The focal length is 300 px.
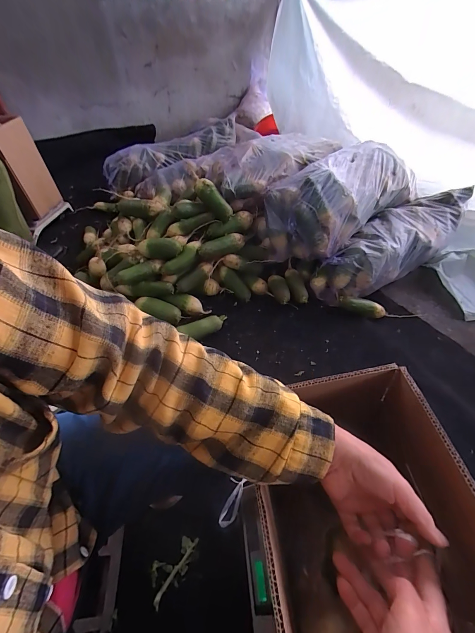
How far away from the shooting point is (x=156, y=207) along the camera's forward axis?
1.147m

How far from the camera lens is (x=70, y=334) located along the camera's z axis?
23.3 centimetres

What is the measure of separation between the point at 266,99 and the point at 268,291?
1798 mm

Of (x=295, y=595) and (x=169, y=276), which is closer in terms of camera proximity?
(x=295, y=595)

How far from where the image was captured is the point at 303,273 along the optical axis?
1.114 metres

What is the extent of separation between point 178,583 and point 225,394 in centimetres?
53.9

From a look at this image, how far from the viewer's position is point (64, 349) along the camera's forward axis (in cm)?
22.8

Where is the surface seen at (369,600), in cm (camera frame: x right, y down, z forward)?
(12.1, 26.1, 27.5)

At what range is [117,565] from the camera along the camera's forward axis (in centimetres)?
58.8

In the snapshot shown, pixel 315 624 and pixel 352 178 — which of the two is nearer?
pixel 315 624

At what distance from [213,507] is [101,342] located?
583 millimetres

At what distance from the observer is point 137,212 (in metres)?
1.175

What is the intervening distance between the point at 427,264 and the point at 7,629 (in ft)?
4.705

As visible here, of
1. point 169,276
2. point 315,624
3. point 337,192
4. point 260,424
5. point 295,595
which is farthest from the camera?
point 169,276

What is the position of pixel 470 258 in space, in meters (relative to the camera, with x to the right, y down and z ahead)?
(0.893, -0.223, 1.145)

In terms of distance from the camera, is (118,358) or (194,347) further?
(194,347)

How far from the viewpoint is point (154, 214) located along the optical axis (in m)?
1.162

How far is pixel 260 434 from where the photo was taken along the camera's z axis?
0.277 metres

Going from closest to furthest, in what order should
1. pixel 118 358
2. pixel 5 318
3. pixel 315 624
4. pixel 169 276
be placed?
pixel 5 318
pixel 118 358
pixel 315 624
pixel 169 276

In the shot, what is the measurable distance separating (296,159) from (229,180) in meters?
0.307

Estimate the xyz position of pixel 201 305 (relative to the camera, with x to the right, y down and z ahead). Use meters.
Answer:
(-0.132, -0.041, 1.088)

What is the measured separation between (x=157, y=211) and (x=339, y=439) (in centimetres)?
108.8

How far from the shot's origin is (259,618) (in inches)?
20.95
